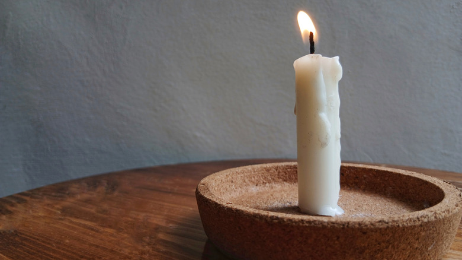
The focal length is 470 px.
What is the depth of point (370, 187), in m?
0.274
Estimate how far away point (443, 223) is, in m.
0.187
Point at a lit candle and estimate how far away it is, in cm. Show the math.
Pixel: (317, 127)
Edge pixels: (304, 13), (320, 214)
Span in the image = √((320 − 304)² + (214 − 13)²) = 202 px
Physical span ≈ 10.0 cm
Depth = focal length × physical span / span in the image = 470 × 10.0 / 202 = 23.3 cm
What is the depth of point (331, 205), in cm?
23.3
